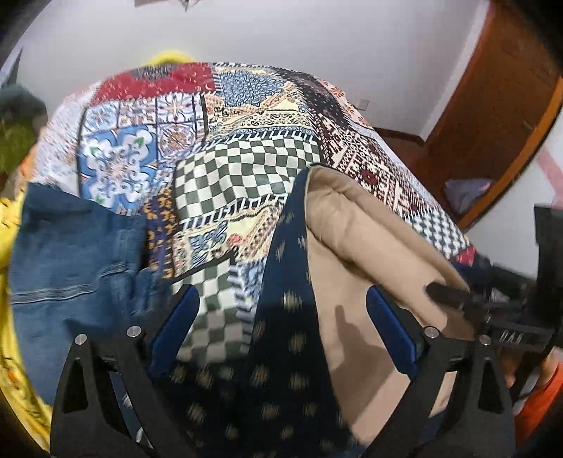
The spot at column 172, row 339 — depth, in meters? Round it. Roughly 0.07 meters from the viewpoint.
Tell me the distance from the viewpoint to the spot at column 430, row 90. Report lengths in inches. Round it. That's 48 inches.
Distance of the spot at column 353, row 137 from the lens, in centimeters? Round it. Approximately 39 centimeters.
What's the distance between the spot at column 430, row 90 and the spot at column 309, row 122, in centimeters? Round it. Around 183 centimeters.
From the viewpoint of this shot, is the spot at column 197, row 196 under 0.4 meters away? yes
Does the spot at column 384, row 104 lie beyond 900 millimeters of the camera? yes
